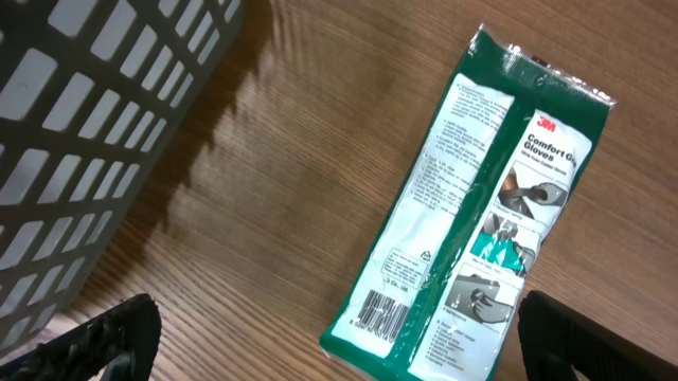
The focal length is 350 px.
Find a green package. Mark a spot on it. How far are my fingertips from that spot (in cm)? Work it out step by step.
Where the fingertips would meet: pixel (337, 313), depth ≈ 9.5 cm
Green package: pixel (417, 328), depth ≈ 27.0 cm
Ahead = object depth - fingertip depth = 27.0 - 9.5 = 17.5 cm
Right of the fingertips ≈ 6.2 cm
Down from the fingertips ≈ 7.4 cm
Straight-line distance = √(ahead² + right² + down²) = √(17.5² + 6.2² + 7.4²) = 20.0 cm
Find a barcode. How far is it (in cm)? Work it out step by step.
Position in the image: (382, 315)
Opposite edges: (363, 307), (401, 325)
Size in pixels = √((401 - 363)² + (325 - 307)²) = 42 px
Actual size ≈ 3.4 cm
Distance = focal length · actual size / size in pixels = 350 · 3.4 / 42 = 28.3 cm
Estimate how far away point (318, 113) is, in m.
0.292
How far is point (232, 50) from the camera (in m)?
0.293
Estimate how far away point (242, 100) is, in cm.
29.0
